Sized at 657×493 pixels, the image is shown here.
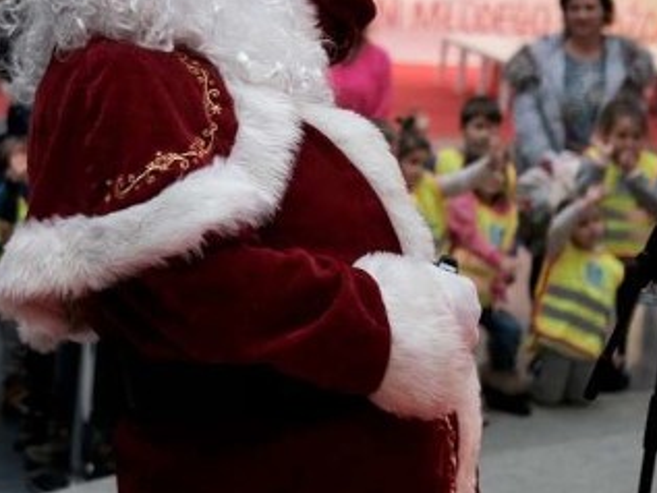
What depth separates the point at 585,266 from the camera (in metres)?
5.82

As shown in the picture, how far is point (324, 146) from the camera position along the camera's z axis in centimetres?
222

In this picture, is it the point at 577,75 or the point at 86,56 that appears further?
the point at 577,75

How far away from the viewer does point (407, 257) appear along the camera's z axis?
7.14 feet

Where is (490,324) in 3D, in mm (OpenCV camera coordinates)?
(548, 263, 5832)

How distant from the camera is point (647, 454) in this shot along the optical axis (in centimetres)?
267

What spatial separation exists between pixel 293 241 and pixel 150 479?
0.37 meters

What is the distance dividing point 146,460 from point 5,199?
10.3 feet

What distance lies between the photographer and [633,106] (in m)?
5.98

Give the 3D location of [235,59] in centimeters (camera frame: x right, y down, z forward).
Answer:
(-12, -24, 216)

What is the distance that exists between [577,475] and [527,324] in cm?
219

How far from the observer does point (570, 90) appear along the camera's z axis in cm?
608

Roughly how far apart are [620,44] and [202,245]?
14.7ft

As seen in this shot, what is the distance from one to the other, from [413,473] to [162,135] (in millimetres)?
555

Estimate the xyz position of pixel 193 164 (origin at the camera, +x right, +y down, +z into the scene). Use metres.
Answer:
(-0.16, -0.10, 1.99)

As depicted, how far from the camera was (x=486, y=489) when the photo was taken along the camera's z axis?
14.9ft

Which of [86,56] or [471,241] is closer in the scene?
[86,56]

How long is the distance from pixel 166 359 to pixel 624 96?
4.18m

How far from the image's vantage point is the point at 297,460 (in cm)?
211

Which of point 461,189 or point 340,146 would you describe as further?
point 461,189

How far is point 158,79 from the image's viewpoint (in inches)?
79.8
